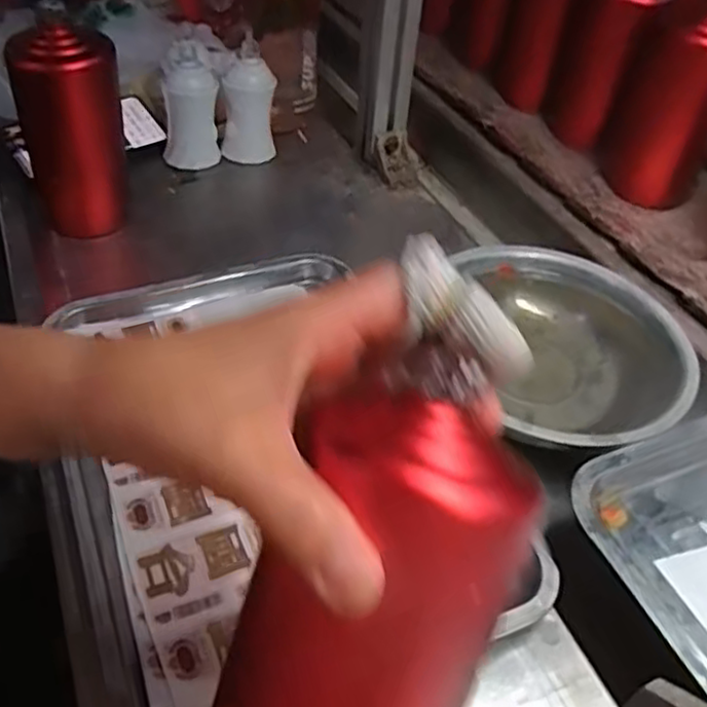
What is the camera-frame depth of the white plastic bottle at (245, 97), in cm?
76.6
